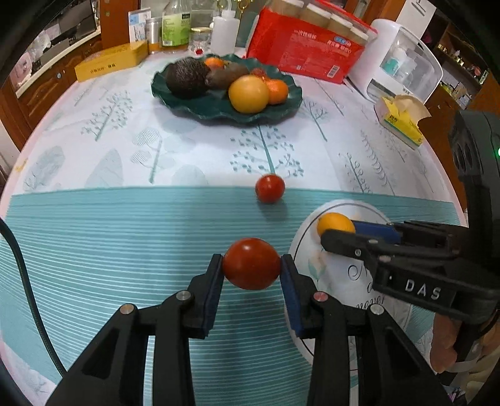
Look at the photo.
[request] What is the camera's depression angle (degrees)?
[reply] Roughly 59 deg
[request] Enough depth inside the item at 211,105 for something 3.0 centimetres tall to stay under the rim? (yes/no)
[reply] No
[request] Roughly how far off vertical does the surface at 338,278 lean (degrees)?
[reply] Roughly 90 deg
